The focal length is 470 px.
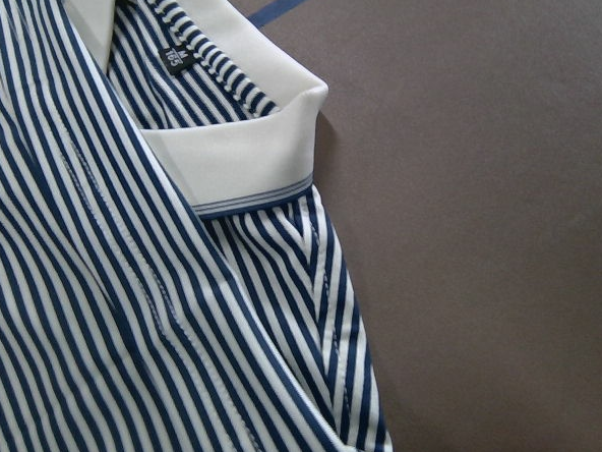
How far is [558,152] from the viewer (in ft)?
0.595

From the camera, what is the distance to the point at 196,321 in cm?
17.1

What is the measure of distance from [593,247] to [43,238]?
21.5 cm

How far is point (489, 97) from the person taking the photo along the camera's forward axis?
19.4 cm

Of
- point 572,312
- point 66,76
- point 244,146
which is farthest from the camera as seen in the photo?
point 66,76

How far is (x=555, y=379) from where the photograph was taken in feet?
0.511

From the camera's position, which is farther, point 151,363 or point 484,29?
point 484,29

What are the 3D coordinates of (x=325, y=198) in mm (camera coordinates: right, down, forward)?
(10, -11, 192)

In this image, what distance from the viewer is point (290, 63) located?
0.201 meters

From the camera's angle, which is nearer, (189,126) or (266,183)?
(266,183)

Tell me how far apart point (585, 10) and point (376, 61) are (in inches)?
3.57

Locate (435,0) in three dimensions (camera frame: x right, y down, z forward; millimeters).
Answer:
(62, -104, 214)

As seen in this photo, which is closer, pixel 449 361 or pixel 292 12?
pixel 449 361

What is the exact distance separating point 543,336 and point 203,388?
118mm

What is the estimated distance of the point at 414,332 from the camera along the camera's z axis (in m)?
0.168

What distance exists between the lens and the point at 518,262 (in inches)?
6.70

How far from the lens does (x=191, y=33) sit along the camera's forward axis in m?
0.222

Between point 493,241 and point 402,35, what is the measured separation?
0.102m

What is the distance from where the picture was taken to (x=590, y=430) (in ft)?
0.490

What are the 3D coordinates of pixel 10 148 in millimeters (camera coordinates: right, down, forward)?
(-133, -36, 214)

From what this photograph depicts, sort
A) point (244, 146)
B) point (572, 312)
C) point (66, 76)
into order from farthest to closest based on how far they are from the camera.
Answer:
point (66, 76) → point (244, 146) → point (572, 312)

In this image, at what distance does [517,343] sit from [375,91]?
115 mm

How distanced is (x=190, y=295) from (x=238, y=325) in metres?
0.022
